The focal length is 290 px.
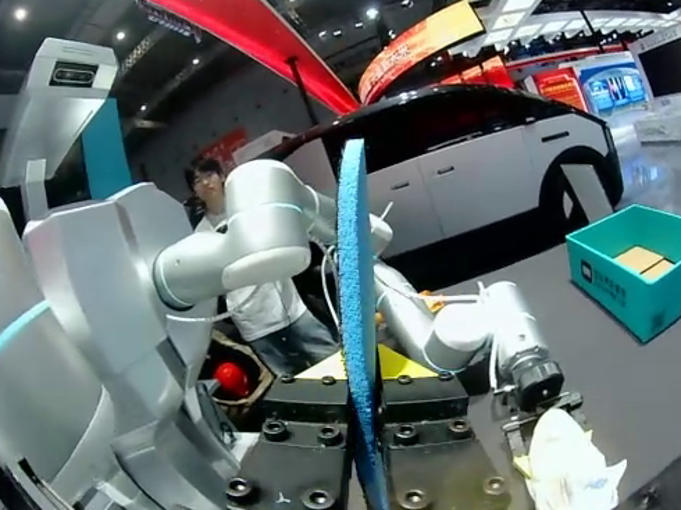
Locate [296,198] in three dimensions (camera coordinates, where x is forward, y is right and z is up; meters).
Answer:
(0.451, -0.069, 0.088)

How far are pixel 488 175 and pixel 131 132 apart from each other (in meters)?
8.240

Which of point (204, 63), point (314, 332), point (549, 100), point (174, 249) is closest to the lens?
point (174, 249)

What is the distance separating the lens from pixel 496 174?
2308 mm

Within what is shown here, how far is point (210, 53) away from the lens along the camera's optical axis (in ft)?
16.091

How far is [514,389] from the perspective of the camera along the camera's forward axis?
35.7cm

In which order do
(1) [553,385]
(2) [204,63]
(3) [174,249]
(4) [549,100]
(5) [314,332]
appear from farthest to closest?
1. (2) [204,63]
2. (4) [549,100]
3. (5) [314,332]
4. (3) [174,249]
5. (1) [553,385]

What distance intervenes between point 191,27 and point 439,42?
5401 millimetres

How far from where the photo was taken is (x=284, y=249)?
16.42 inches

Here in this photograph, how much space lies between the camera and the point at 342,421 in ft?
0.266

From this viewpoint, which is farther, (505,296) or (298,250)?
(505,296)

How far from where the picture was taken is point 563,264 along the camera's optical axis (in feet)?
2.478

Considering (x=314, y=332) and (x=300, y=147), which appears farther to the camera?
(x=300, y=147)

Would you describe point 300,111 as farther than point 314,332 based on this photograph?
Yes

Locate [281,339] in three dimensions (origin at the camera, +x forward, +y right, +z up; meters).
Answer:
(1.404, -0.296, -0.420)

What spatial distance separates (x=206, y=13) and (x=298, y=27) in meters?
2.270

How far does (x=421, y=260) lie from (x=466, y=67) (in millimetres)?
5570

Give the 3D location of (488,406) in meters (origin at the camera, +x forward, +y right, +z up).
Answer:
(0.452, 0.272, -0.291)

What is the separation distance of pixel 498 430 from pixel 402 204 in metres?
2.343

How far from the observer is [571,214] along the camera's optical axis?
7.214 ft

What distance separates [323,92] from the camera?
20.834ft

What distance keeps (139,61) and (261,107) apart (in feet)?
10.605

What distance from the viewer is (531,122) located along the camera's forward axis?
208.3cm
